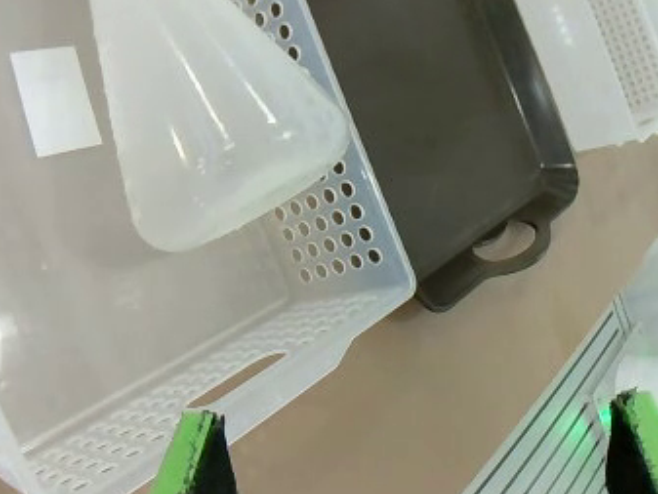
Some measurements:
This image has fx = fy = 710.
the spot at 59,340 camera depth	0.291 metres
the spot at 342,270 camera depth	0.365 metres
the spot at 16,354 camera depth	0.276 metres
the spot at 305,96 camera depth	0.296 metres
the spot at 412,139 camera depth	0.494 metres
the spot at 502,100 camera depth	0.597 metres
